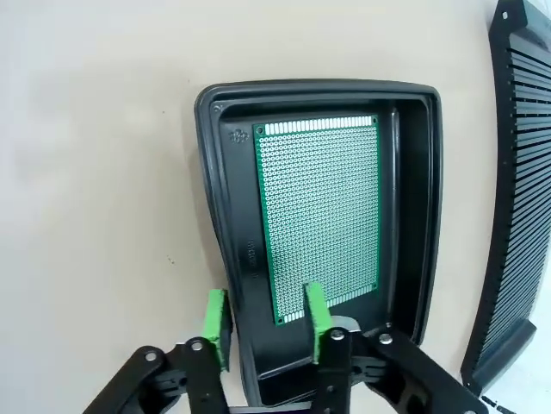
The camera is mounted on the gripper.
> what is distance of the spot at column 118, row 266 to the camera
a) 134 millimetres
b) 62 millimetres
a
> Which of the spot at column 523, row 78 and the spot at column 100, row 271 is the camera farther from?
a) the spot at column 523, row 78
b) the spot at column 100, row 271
a
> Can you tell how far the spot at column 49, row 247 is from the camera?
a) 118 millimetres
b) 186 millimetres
a
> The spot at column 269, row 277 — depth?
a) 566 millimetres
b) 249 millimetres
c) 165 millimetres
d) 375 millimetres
c
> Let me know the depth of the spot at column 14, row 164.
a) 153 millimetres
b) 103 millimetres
b
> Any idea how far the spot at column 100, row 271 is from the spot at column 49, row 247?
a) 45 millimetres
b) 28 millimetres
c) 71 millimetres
b
